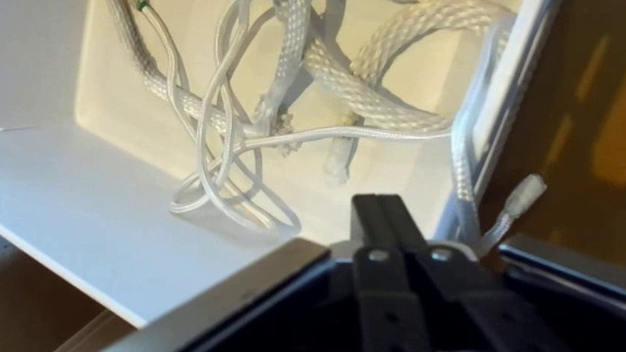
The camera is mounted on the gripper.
[request] What is the depth value of the spot at pixel (177, 329)? Answer in inches. Return JSON.
[reply] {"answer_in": 4.0}
[request] How far do you reckon the spot at pixel (168, 135) is from the spot at pixel (177, 329)? Answer in inches. Return JSON.
[reply] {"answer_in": 14.5}
[request] I want to know how far the spot at pixel (2, 170) is from the spot at pixel (56, 30). Answer in inches. Return JSON.
[reply] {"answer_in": 5.9}
[request] Say which is more distant from the camera: the spot at pixel (168, 135) or the spot at pixel (2, 170). Return JSON.
[reply] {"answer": "spot at pixel (168, 135)"}
[request] Camera distance of the spot at pixel (391, 69)? Answer in inches. Return JSON.
[reply] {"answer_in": 13.9}
